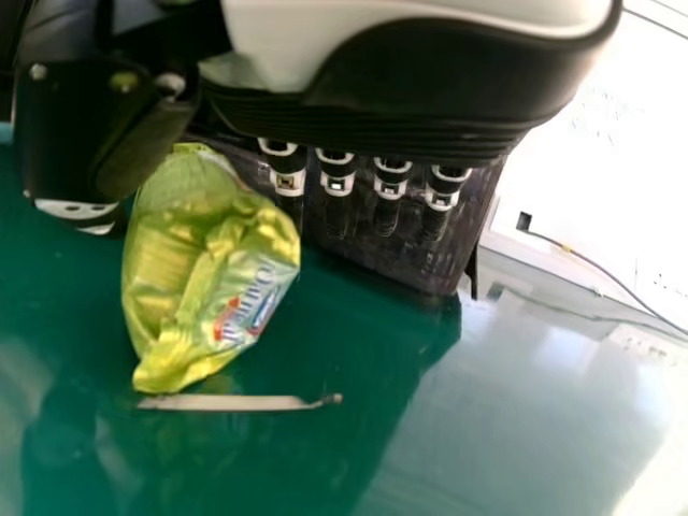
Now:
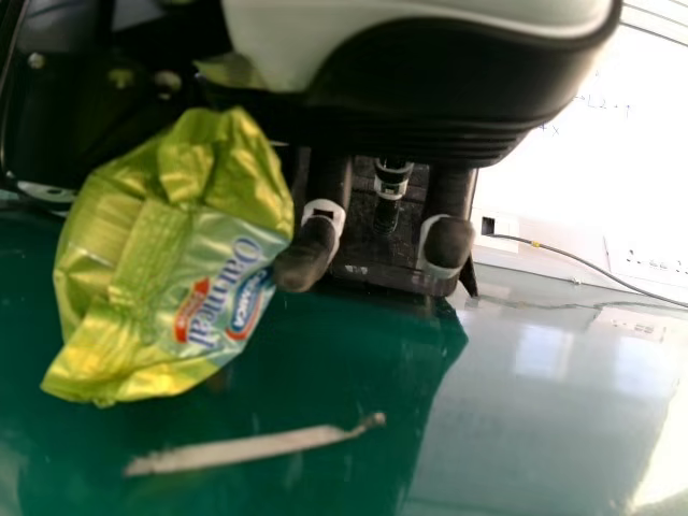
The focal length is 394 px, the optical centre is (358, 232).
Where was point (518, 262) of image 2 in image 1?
[547, 264]
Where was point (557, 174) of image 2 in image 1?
[602, 183]
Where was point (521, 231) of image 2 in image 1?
[555, 233]
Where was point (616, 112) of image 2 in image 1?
[672, 132]
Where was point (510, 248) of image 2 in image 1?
[542, 248]
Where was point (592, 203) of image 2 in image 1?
[631, 219]
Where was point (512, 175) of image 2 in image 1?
[557, 176]
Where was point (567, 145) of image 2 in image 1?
[617, 156]
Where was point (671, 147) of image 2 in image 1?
out of view
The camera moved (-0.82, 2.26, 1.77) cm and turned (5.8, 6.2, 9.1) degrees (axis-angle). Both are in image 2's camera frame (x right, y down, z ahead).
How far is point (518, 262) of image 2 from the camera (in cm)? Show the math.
Match in image 1: (547, 264)
Lens distortion: too large to triangulate
Estimated depth ~ 68.3 cm
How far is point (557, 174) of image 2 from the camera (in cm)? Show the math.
Match in image 1: (602, 183)
Lens distortion: too large to triangulate
Estimated depth ~ 73.6 cm
